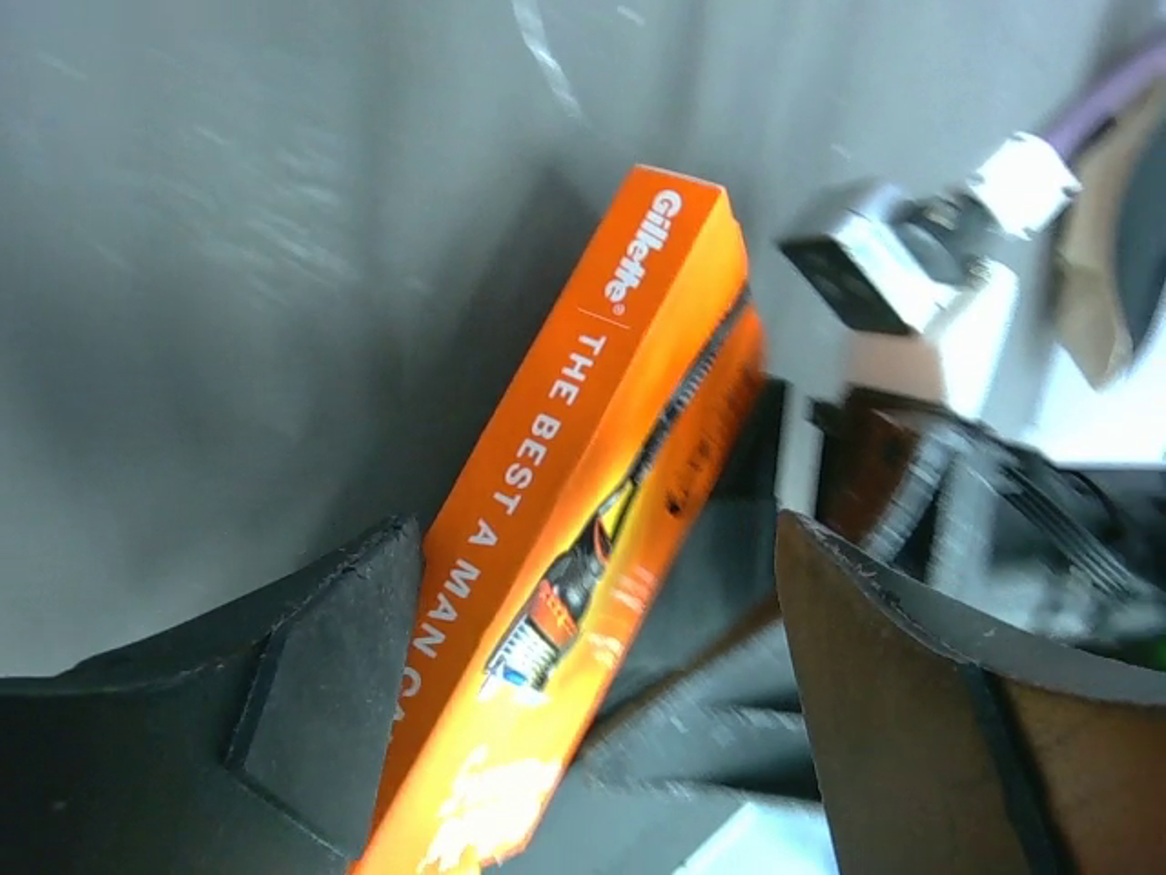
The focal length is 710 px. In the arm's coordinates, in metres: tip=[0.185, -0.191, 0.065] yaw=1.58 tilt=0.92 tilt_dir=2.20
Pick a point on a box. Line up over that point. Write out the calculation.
Box: pixel (552, 542)
Spot straight below the gripper: (580, 522)
Error right in the picture ≈ -0.008 m
Error up in the picture ≈ -0.002 m
Picture right, in the arm's axes = (cos(yaw), sin(yaw)) = (cos(1.58), sin(1.58)) = (-0.009, 1.000)
Picture up, in the arm's axes = (-sin(yaw), cos(yaw)) = (-1.000, -0.009)
Move = error right × picture right + error up × picture up = -0.008 × (-0.009, 1.000) + (-0.002) × (-1.000, -0.009) = (0.002, -0.008) m
Goal = tip + move = (0.185, -0.191) + (0.002, -0.008) = (0.187, -0.199) m
Length of the move = √(0.002² + (-0.008)²) = 0.008 m
Lined up already (within 0.02 m)? 0.008 < 0.02, so yes
